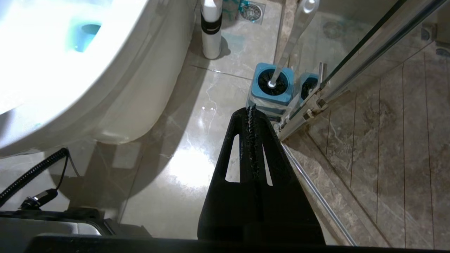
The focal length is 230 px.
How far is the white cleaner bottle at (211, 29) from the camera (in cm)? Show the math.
Physical span ≈ 5.5 cm
Endpoints: (201, 29), (220, 29)
Span in the image = 220 - 201 = 19 px
Distance from the camera = focal length · physical span / span in the image = 230 · 5.5 / 19 = 66.6 cm
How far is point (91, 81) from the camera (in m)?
0.300
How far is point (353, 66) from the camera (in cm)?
30.2
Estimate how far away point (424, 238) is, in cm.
62.9
